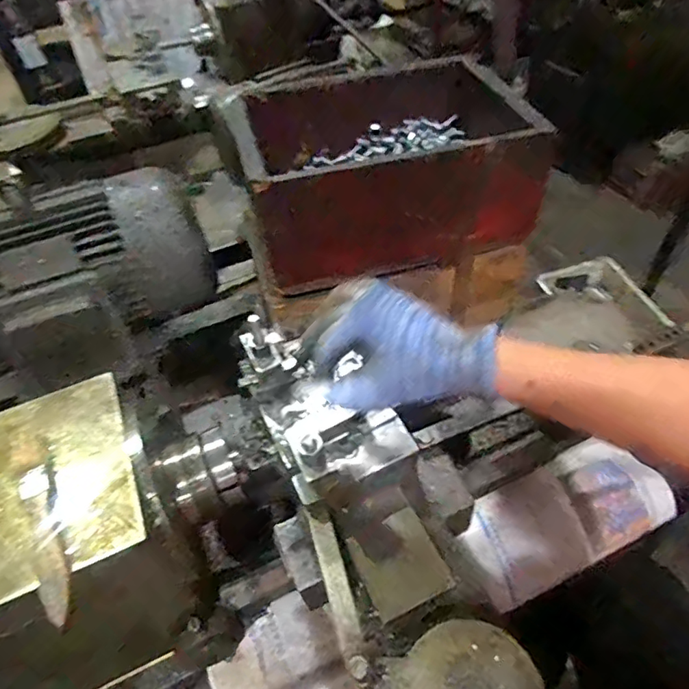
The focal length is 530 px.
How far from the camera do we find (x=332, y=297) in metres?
0.396

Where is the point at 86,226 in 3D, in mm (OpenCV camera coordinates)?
(-299, -137, 617)

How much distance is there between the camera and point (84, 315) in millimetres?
572

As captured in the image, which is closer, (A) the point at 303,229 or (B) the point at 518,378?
(B) the point at 518,378

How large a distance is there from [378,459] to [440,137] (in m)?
0.498

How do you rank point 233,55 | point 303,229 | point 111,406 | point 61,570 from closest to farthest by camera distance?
1. point 61,570
2. point 111,406
3. point 303,229
4. point 233,55

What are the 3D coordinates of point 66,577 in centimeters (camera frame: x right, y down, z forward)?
(-16.9, 14.1, 32.3)

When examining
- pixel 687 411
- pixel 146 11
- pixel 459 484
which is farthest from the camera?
pixel 146 11

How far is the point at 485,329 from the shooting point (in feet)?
1.202

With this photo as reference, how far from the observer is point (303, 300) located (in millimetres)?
663

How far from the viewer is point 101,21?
2386 millimetres

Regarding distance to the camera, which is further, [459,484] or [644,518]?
[644,518]

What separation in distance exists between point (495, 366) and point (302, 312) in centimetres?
35.4

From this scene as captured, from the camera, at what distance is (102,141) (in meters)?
1.176

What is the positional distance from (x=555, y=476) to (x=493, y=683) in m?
0.288

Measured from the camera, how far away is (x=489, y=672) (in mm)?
382

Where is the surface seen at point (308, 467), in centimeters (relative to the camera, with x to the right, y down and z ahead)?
(-2.9, 10.0, 43.4)

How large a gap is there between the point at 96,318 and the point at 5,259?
115 mm

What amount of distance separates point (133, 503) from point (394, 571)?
22.5 cm

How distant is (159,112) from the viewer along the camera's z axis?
109.0 cm

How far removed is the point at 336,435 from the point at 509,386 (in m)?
0.178

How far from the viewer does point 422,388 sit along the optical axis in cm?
34.7

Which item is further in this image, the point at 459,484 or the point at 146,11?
the point at 146,11
